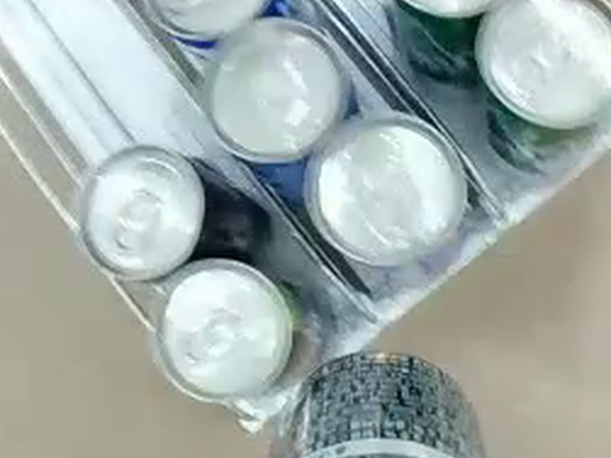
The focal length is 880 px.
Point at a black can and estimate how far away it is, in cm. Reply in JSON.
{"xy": [161, 213], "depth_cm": 31.6}
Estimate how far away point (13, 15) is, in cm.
45.0
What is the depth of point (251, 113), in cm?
29.4
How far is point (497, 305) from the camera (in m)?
0.429
